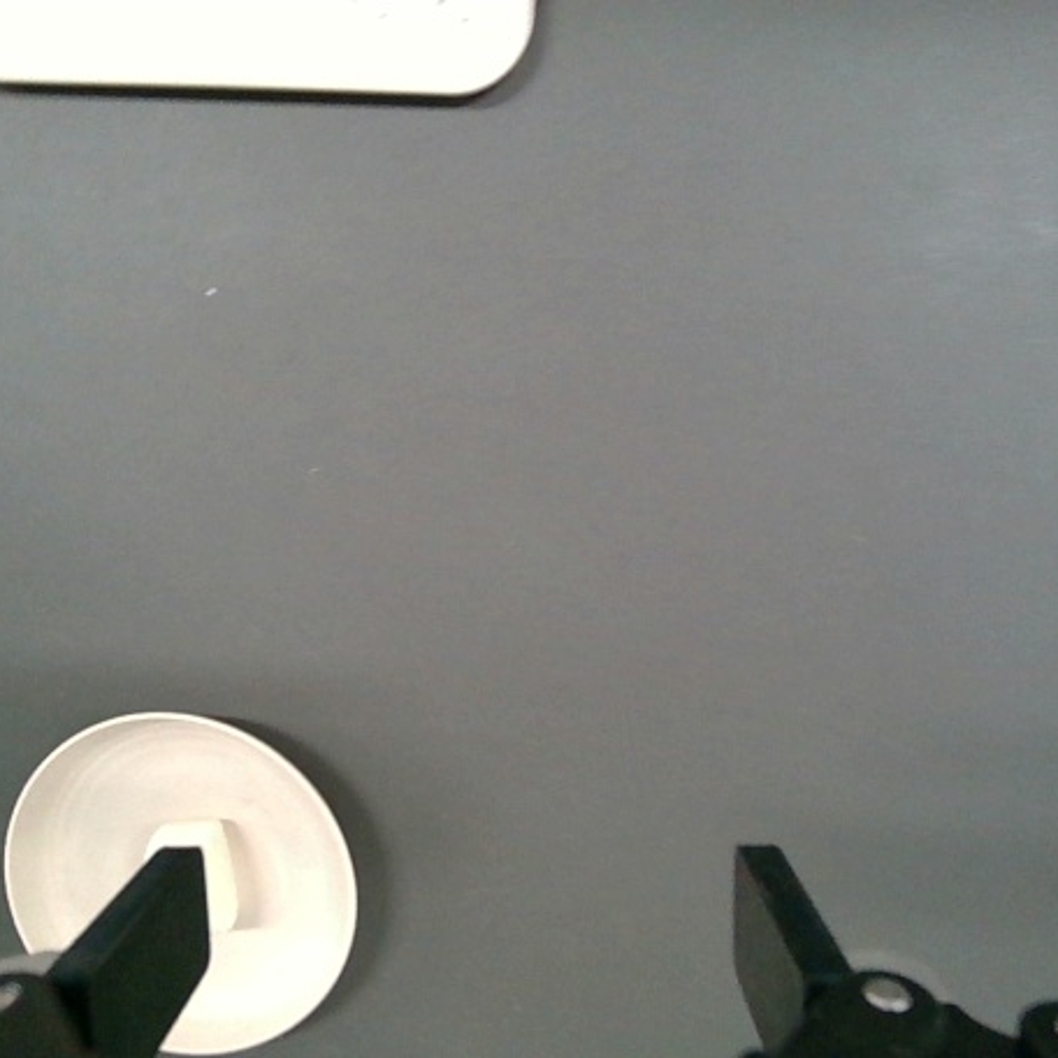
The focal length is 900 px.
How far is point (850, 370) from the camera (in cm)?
44.1
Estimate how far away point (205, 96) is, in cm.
44.9
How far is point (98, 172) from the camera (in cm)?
45.9
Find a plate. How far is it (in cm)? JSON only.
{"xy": [286, 952], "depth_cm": 50.3}
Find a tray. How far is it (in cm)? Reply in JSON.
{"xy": [228, 42], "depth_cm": 44.1}
